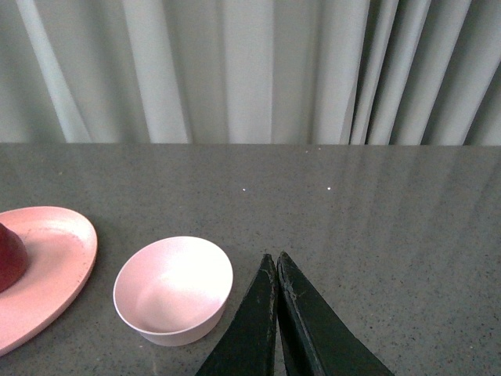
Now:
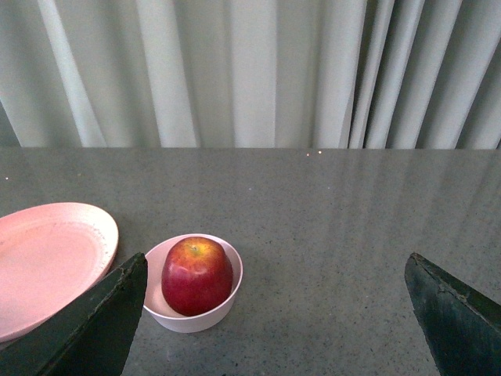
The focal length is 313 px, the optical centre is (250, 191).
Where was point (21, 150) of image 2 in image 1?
[0, 146]
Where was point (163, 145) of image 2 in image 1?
[152, 140]
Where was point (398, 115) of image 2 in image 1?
[403, 109]
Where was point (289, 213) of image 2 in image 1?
[286, 217]
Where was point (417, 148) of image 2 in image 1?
[423, 144]
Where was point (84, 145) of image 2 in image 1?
[67, 140]
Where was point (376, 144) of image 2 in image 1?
[379, 140]
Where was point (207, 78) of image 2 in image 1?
[198, 69]
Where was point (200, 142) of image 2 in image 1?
[192, 138]
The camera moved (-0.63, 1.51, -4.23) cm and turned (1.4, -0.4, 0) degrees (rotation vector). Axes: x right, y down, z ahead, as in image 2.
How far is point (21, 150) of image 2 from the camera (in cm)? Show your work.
Same point in image 1: (0, 146)
Lens distortion: small
With the camera's turn undone = (0, 146) rotated by (-1.4, 0.4, 0) degrees = (4, 154)
Disparity in x = 4 − 21 = -17 px
Pixels from centre = 4 − 250 = -246 px
Depth = (focal length × move right − pixels from centre × move ahead) / disparity = (313 × (-0.63) − (-246) × (-4.23)) / (-17) = (-197.19 − 1040.58) / (-17) = -1237.77 / (-17) = 72.8 cm
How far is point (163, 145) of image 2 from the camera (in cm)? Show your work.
Same point in image 1: (152, 140)
Lens distortion: small
With the camera's turn undone = (152, 140) rotated by (-1.4, 0.4, 0) degrees = (155, 148)
Disparity in x = 155 − 163 = -8 px, too small to triangulate
Depth by eye ≈ 73.7 cm
